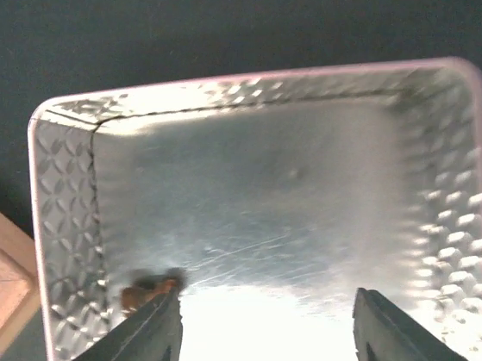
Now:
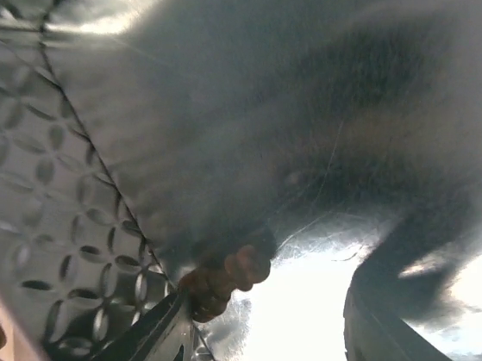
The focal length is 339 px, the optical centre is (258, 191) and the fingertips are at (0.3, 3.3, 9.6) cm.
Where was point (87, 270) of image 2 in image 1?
[74, 269]
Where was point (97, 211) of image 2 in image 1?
[87, 236]
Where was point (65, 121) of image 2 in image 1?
[88, 176]
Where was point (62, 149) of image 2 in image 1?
[83, 192]
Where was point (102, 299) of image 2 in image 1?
[75, 288]
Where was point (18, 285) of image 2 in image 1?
[47, 261]
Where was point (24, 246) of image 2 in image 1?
[54, 242]
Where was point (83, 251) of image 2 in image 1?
[75, 257]
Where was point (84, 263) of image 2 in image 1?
[74, 264]
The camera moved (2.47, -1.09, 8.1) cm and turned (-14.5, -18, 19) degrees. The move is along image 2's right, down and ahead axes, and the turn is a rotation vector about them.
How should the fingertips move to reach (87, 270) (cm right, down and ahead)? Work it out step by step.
Same point in image 1: (74, 269)
Lens distortion: small
Corrected for the turn = (74, 269) rotated by (14.5, 18, -19) degrees = (215, 211)
Shift in x = 215 - 87 = 128 px
Pixels from centre = 215 - 258 = -43 px
Depth = (focal length * move right - pixels from centre * move ahead) / shift = (339 * 2.47 - (-43) * 8.1) / 128 = (837.33 - (-348.3)) / 128 = 1185.63 / 128 = 9.3 cm
Right of the camera = (x - centre x) * depth / focal length = (87 - 258) * 9.3 / 339 = -4.7 cm
Down from the camera = (y - centre y) * depth / focal length = (270 - 191) * 9.3 / 339 = 2.2 cm
Offset = (right, down, depth) - fingertips = (-4.7, 2.2, 9.3) - (0.3, 3.3, 9.6) = (-5.0, -1.1, -0.3) cm
Would closing now pinch that exact spot? maybe
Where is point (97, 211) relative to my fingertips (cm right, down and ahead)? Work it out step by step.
Same point in image 1: (87, 236)
Lens distortion: small
Corrected for the turn = (87, 236) rotated by (14.5, 18, -19) degrees = (214, 182)
Shift in x = 214 - 97 = 117 px
Pixels from centre = 214 - 258 = -44 px
Depth = (focal length * move right - pixels from centre * move ahead) / shift = (339 * 2.47 - (-44) * 8.1) / 117 = (837.33 - (-356.4)) / 117 = 1193.73 / 117 = 10.2 cm
Right of the camera = (x - centre x) * depth / focal length = (97 - 258) * 10.2 / 339 = -4.8 cm
Down from the camera = (y - centre y) * depth / focal length = (211 - 191) * 10.2 / 339 = 0.6 cm
Offset = (right, down, depth) - fingertips = (-4.8, 0.6, 10.2) - (0.3, 3.3, 9.6) = (-5.1, -2.7, 0.6) cm
Would closing now pinch that exact spot? no
